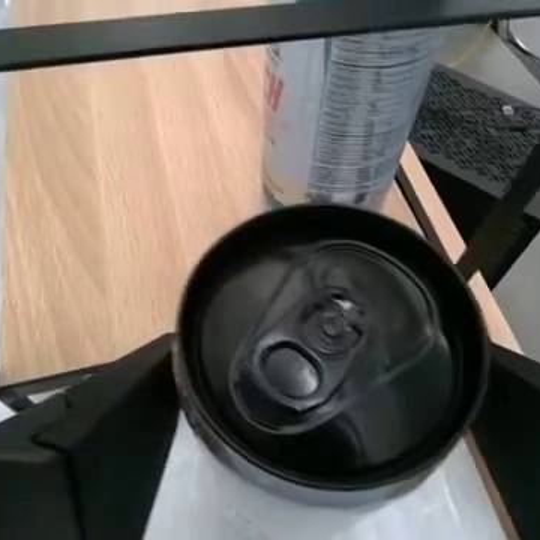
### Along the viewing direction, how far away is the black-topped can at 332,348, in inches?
3.5 inches.

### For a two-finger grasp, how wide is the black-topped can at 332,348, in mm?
55 millimetres.

